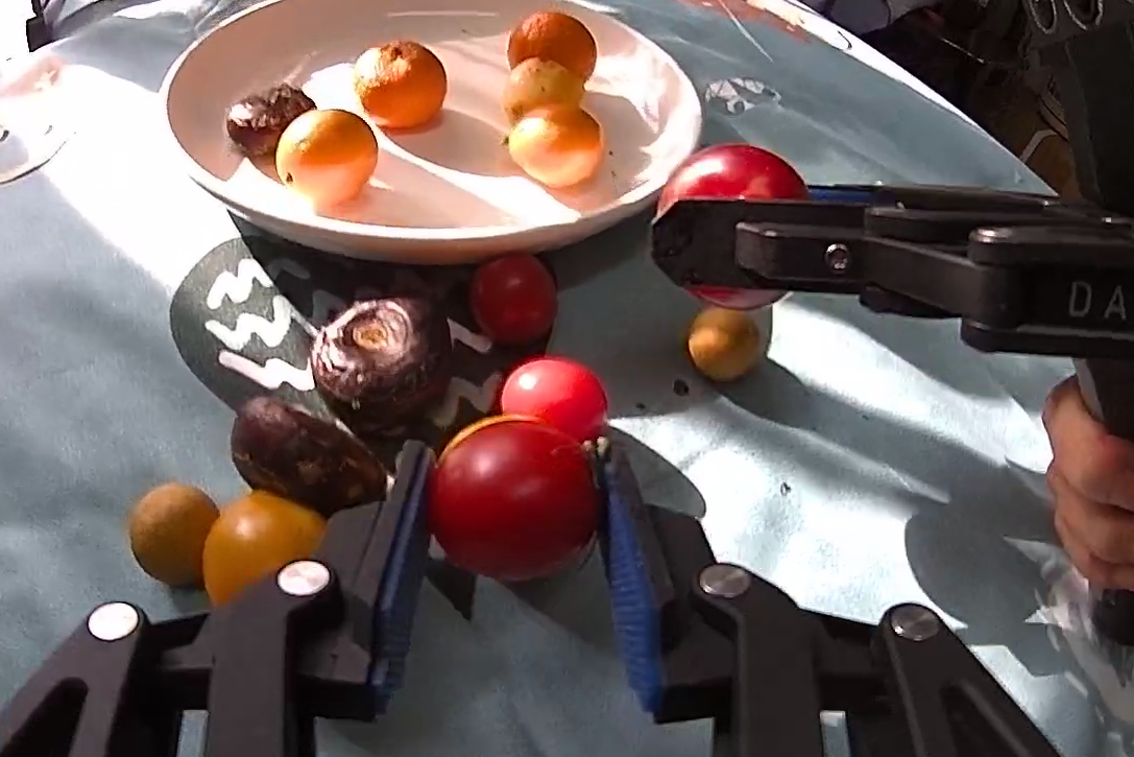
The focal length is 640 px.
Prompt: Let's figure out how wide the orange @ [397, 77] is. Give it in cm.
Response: 4.1

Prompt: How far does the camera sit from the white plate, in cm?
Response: 26.1

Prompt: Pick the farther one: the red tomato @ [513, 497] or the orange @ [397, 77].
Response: orange

